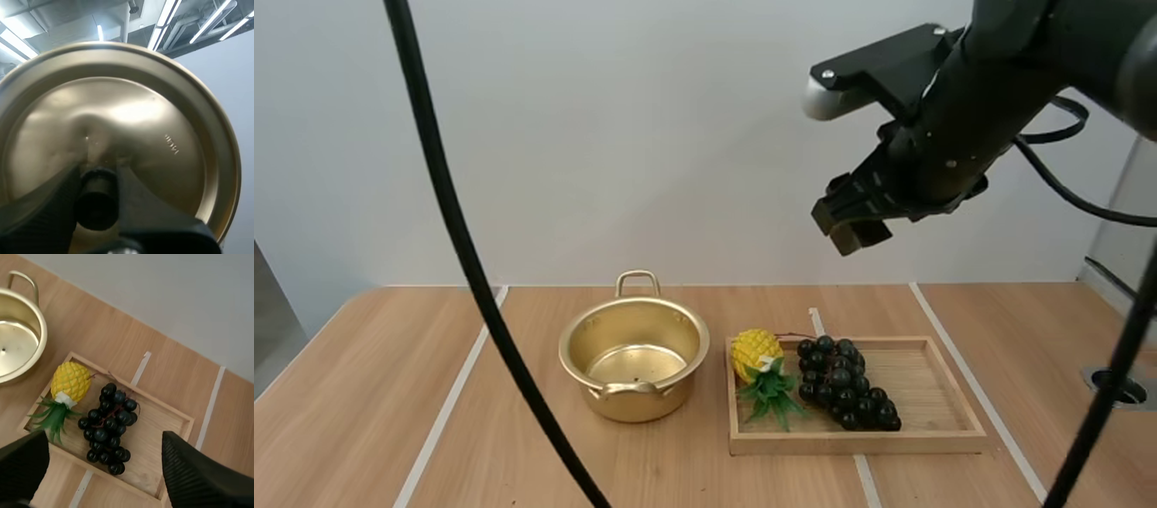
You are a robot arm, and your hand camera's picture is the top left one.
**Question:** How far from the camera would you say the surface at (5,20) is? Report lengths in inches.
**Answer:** 75.2 inches

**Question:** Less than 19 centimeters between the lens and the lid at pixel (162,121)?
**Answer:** Yes

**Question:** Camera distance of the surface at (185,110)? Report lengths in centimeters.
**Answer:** 13.8 centimeters

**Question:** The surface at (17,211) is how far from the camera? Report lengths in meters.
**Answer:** 0.069 meters

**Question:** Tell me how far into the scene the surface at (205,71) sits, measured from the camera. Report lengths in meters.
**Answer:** 0.478 meters

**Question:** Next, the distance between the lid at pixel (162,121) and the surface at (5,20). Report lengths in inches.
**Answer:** 92.5 inches

